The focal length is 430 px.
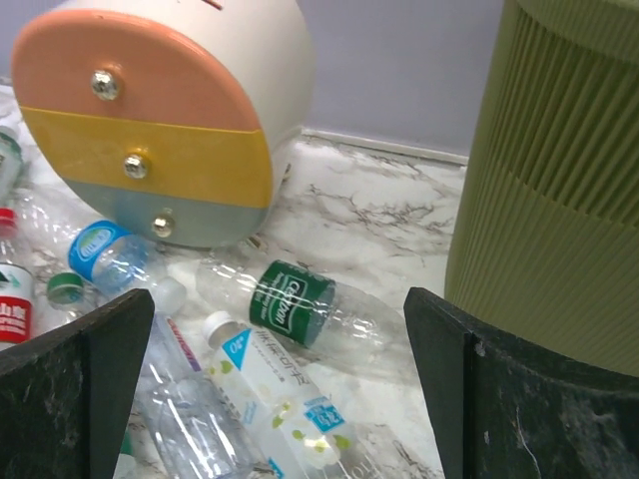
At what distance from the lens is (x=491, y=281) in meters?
0.328

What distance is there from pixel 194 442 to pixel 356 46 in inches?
17.76

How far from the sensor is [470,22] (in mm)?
458

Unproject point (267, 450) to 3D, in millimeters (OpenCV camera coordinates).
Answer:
(-37, 147, 297)

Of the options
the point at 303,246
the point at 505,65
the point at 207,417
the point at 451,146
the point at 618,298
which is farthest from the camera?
the point at 451,146

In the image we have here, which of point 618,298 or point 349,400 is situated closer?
point 618,298

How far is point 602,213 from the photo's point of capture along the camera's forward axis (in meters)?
0.229

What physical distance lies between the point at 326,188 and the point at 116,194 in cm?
24.3

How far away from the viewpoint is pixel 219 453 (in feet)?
1.016

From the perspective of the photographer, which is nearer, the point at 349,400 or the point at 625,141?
the point at 625,141

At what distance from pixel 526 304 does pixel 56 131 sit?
40.6cm

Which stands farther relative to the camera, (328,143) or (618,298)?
(328,143)

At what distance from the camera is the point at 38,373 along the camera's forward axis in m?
0.081

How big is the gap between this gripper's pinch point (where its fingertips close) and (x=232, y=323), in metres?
0.232

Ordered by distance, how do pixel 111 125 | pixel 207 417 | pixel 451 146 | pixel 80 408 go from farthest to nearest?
pixel 451 146
pixel 111 125
pixel 207 417
pixel 80 408

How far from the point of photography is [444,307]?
12.0 cm

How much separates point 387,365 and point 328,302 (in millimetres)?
84

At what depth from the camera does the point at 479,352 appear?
0.305ft

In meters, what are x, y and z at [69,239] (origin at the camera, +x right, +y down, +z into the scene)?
(-0.259, 0.001, 0.431)

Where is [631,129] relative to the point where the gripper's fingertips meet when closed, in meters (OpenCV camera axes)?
(0.149, -0.067, 0.044)

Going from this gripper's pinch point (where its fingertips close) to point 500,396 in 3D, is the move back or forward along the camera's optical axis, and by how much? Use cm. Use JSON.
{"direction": "back", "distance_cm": 6.5}

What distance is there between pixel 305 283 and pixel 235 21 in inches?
8.43

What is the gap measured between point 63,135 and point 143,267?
0.449 feet

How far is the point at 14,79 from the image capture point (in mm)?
334

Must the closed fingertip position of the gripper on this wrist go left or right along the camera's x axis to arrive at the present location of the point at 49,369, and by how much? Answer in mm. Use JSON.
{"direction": "left", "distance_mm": 40}

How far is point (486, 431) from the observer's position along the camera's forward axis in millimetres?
90

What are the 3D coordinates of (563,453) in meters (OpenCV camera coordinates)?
(0.036, 0.032, 0.065)
